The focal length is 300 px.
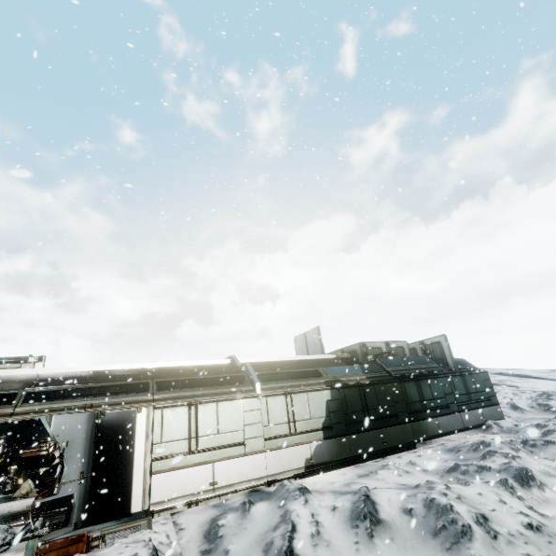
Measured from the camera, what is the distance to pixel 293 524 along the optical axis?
655 cm

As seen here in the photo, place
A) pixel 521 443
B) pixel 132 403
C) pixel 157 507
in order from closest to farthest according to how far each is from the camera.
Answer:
1. pixel 157 507
2. pixel 132 403
3. pixel 521 443

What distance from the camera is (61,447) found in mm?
7640

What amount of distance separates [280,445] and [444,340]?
1204cm

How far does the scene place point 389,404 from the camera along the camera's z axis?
1332 cm

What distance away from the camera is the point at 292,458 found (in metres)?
10.5

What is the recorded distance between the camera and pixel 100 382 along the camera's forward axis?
10.9 m

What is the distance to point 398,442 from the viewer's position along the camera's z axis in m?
12.7

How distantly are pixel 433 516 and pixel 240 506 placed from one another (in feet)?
15.1

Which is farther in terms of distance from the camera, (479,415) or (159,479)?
(479,415)

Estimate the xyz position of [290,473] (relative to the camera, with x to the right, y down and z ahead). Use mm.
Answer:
(439, 6896, 10306)

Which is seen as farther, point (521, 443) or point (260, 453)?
point (521, 443)

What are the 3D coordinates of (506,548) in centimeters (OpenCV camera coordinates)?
(453, 543, 588)

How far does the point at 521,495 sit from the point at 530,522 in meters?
2.11

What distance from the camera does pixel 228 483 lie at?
30.7 feet

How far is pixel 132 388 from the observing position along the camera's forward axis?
551 inches

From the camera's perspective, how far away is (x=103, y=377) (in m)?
11.1

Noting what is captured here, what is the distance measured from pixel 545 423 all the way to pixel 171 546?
1601 centimetres

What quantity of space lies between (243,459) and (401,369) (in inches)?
327

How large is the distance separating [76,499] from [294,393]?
711 centimetres

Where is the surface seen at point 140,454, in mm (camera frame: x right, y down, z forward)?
(-4082, 5335, 8807)

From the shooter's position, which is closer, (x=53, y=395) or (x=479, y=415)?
(x=53, y=395)

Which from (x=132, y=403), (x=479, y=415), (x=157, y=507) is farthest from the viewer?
(x=479, y=415)
